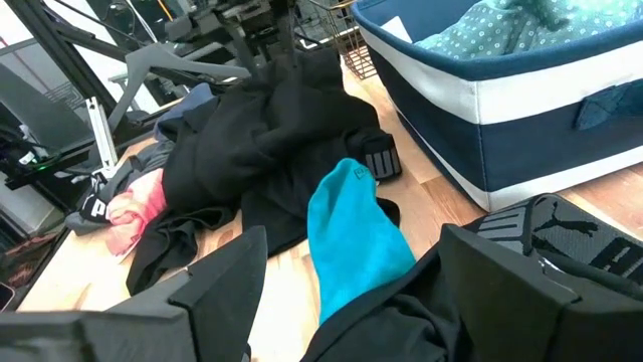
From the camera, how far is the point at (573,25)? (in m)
Approximately 0.208m.

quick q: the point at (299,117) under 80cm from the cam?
Yep.

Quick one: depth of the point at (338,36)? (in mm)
Approximately 705mm.

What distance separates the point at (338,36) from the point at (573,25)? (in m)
Approximately 0.557m.

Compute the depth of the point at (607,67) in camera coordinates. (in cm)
Approximately 15.5cm.

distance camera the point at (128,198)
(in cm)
Approximately 39.5cm.

